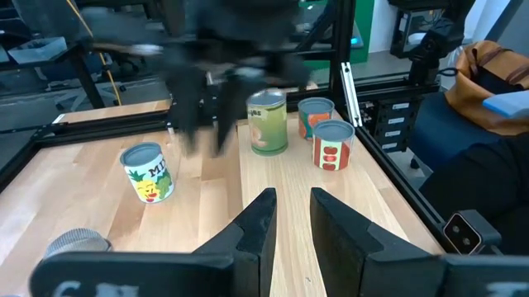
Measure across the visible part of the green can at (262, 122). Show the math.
Real size ~ 6.1 cm
Edges: (249, 123), (286, 121)
Size in pixels = sqrt((286 - 249)**2 + (123 - 121)**2) = 37 px
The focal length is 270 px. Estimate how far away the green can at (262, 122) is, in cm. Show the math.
Depth = focal length * real size / size in pixels = 270 * 6.1 / 37 = 44.5 cm
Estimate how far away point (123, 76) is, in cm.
325.7
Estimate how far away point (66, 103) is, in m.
2.809
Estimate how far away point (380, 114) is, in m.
0.708
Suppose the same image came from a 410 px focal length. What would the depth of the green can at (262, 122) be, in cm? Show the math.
Depth = focal length * real size / size in pixels = 410 * 6.1 / 37 = 67.6 cm
